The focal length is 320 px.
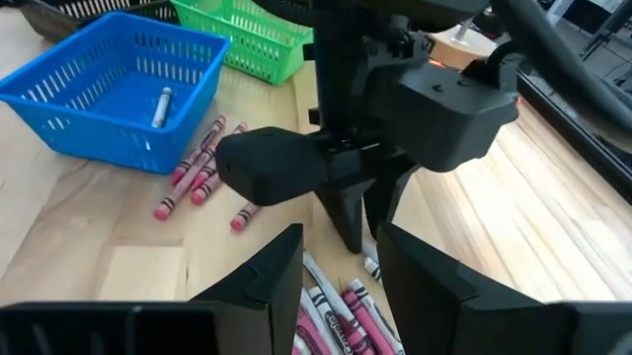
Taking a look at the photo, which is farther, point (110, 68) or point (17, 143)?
point (110, 68)

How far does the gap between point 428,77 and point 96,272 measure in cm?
21.8

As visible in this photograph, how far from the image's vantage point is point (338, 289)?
0.216 metres

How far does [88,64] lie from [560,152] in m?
0.542

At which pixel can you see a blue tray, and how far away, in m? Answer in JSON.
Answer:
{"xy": [110, 90], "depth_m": 0.298}

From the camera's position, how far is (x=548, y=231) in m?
0.306

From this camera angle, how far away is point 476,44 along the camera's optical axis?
0.545m

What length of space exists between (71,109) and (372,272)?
22.5 cm

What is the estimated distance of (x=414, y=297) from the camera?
77 mm

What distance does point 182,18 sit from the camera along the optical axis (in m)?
0.349

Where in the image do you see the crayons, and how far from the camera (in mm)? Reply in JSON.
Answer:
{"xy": [335, 304], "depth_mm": 202}

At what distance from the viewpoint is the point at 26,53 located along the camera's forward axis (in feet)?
1.035

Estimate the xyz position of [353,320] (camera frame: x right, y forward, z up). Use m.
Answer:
(0.024, 0.196, -0.087)

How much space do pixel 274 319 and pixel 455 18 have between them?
4.30 inches

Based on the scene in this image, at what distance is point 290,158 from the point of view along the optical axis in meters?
0.171

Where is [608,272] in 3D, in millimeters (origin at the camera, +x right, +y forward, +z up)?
(264, 285, -84)

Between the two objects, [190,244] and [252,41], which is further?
[252,41]

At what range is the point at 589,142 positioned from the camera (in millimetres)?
416

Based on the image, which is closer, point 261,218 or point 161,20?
point 261,218
